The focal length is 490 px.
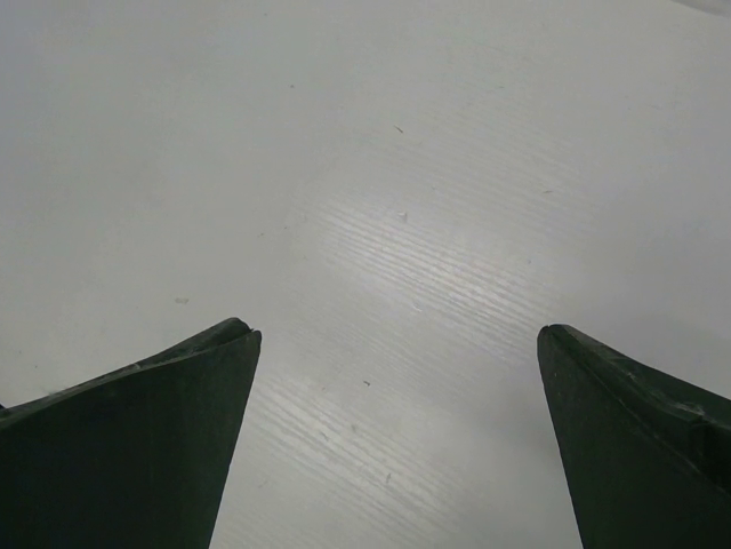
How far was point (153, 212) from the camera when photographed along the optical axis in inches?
14.62

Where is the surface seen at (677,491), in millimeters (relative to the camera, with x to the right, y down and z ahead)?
(48, 33, 72)

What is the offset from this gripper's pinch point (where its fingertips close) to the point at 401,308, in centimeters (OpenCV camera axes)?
(1.4, 0.4, 16.0)

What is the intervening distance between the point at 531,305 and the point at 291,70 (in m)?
0.242

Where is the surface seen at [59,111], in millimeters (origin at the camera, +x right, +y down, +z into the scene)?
(-246, -132, 415)

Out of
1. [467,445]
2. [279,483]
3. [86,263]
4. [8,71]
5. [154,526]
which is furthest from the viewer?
[8,71]

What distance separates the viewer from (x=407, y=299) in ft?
1.017

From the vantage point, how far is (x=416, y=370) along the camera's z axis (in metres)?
0.299

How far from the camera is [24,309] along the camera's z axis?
0.382 meters

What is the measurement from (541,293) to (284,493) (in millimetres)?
198

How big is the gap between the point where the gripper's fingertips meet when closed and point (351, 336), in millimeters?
167

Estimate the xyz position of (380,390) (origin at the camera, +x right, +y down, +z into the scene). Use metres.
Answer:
(0.010, 0.071, 0.302)

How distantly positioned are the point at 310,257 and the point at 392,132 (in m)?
0.103

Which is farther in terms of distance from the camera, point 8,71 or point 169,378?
point 8,71

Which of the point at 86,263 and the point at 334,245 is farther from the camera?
the point at 86,263

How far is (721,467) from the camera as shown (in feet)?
0.202

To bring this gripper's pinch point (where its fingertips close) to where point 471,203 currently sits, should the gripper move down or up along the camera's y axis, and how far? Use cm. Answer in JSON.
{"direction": "up", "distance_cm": 6.3}

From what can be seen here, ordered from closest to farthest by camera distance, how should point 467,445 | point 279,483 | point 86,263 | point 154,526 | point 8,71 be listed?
1. point 154,526
2. point 467,445
3. point 279,483
4. point 86,263
5. point 8,71

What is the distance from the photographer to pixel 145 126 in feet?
1.280

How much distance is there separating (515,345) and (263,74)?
26.7 centimetres

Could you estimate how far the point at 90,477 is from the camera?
0.249 ft

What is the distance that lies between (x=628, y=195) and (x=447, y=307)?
0.429 feet

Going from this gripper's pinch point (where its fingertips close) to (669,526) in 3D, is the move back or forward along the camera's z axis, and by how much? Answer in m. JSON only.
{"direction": "back", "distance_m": 0.075}

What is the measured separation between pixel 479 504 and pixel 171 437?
0.225m

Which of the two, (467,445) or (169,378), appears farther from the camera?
(467,445)

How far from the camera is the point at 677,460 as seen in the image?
0.072 metres

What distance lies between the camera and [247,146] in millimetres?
363
